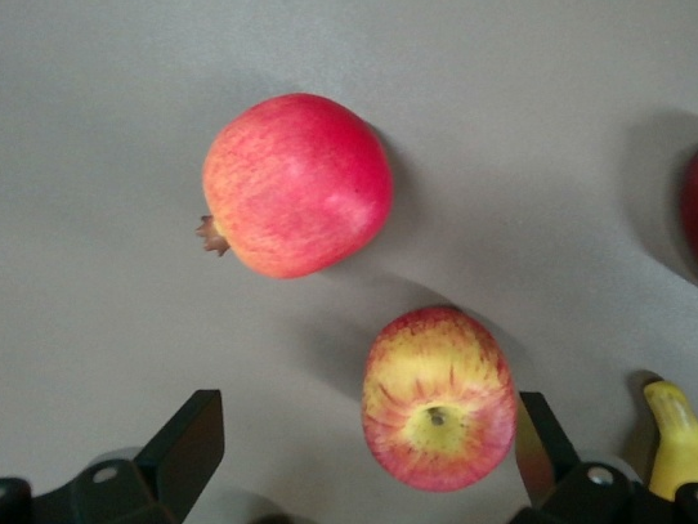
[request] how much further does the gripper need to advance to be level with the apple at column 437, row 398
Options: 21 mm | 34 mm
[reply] 34 mm
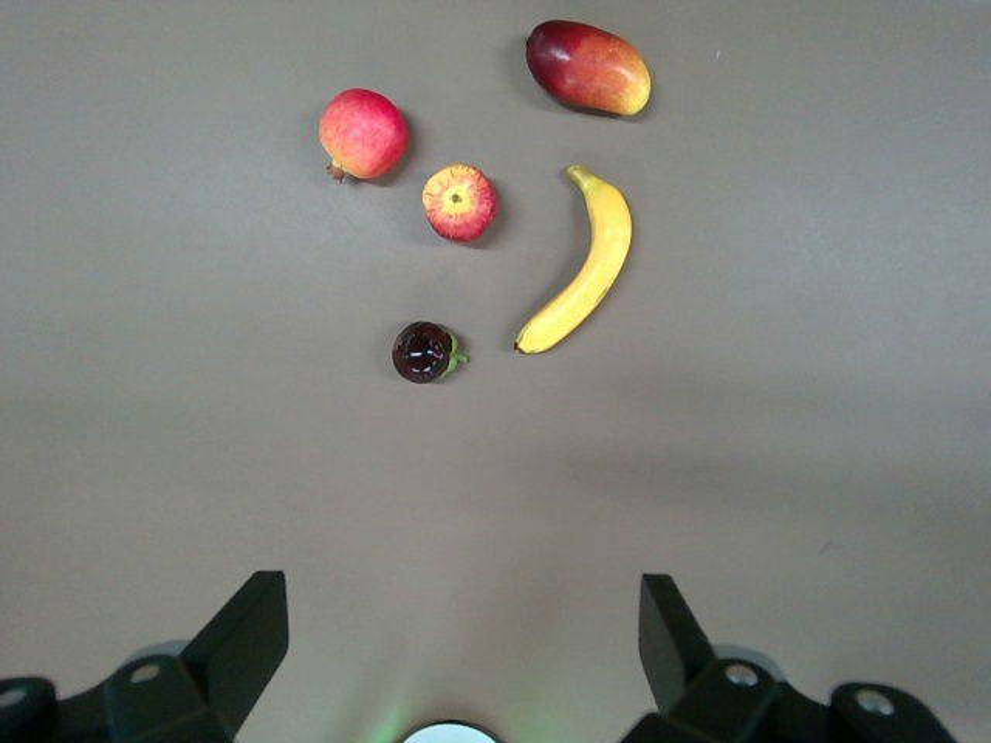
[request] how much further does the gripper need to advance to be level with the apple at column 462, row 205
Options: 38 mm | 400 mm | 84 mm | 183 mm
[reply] 400 mm
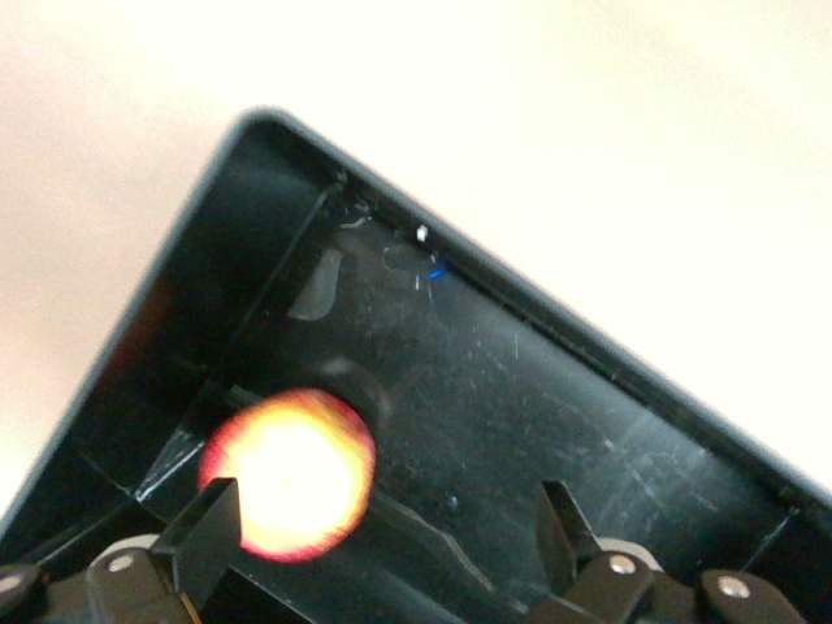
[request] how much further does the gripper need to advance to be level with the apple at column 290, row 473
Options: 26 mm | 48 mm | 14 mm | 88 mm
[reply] 48 mm
